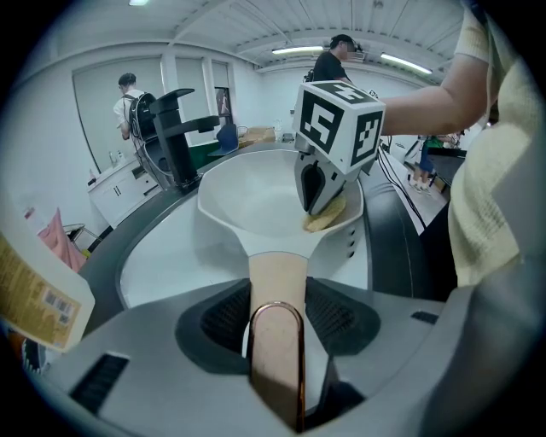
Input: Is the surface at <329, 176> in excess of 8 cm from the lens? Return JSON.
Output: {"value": true}
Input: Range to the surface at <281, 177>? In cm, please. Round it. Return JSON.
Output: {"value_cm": 35}
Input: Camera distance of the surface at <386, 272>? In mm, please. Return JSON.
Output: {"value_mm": 105}
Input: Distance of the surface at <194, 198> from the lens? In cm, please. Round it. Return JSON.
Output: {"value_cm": 23}
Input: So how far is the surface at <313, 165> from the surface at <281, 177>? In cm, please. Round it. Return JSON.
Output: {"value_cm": 17}
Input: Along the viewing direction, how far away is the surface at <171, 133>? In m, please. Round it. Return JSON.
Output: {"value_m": 0.17}
